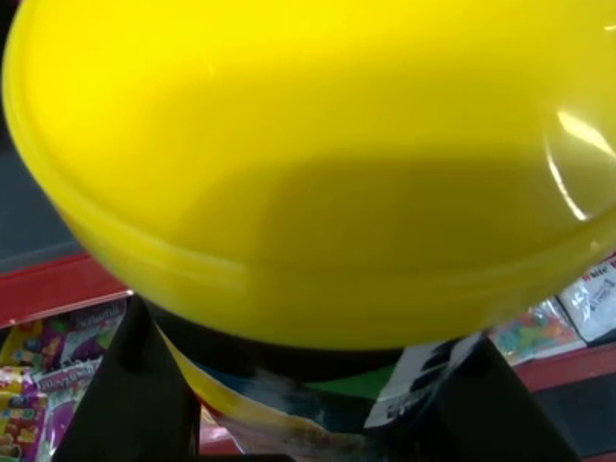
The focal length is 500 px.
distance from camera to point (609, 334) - 0.668 meters
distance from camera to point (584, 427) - 0.969 meters
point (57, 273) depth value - 0.317 meters
